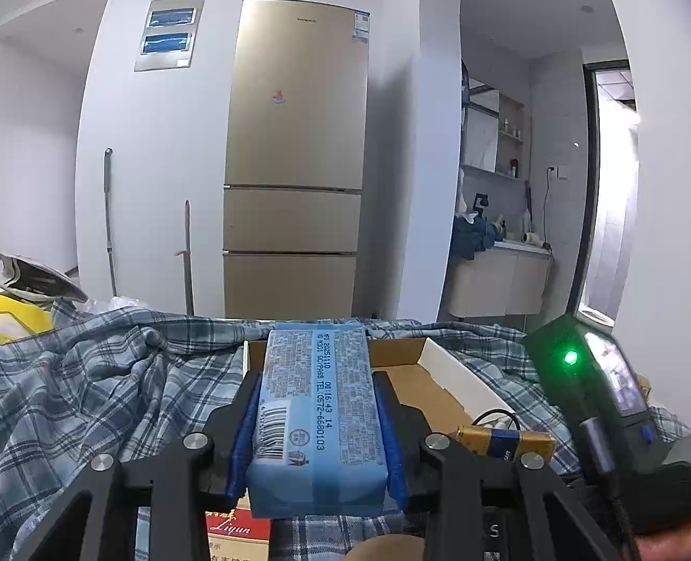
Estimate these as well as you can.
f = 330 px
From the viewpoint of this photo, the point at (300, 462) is 0.08 m away.
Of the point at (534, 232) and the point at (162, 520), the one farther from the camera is the point at (534, 232).
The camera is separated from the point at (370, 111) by 1.71 m.
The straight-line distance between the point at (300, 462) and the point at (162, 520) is 0.04 m.
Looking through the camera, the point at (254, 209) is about 1.14 m away.
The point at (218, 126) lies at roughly 1.44 m from the camera.
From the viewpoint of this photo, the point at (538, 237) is 1.83 m away.
